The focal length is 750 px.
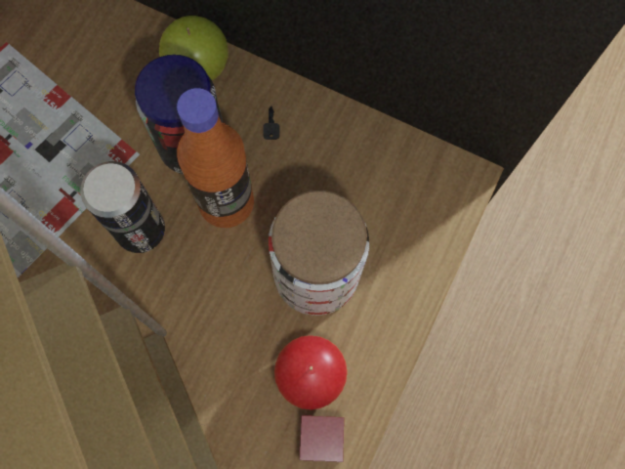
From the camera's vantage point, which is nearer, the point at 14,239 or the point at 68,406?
the point at 68,406

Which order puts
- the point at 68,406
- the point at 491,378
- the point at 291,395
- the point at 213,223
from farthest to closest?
the point at 491,378 > the point at 213,223 > the point at 291,395 > the point at 68,406

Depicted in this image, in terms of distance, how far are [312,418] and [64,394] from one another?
1.006ft

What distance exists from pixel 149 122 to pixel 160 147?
50 millimetres

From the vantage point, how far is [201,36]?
778mm

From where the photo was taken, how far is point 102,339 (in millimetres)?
450

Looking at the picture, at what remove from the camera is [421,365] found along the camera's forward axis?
4.903 feet

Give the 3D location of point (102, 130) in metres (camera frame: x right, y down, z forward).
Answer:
(-0.231, -0.114, 0.819)

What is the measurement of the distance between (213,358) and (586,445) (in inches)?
38.99

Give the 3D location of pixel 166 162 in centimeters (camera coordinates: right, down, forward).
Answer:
(-15.4, -7.6, 78.7)

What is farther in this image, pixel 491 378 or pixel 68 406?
pixel 491 378

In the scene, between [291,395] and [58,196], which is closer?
[291,395]

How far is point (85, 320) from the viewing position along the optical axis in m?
0.452

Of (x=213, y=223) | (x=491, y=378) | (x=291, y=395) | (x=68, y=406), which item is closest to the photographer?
(x=68, y=406)

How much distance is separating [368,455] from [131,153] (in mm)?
403

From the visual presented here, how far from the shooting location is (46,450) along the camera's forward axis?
0.290 m

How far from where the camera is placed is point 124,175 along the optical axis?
0.663 m

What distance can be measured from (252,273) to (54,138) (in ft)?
0.874

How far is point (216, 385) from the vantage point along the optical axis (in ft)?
2.444

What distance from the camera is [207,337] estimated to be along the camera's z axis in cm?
75.8

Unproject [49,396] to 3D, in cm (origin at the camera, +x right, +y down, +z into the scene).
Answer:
(-10.4, 6.4, 29.6)

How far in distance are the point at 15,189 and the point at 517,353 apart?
1.056m

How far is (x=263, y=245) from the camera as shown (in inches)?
30.92
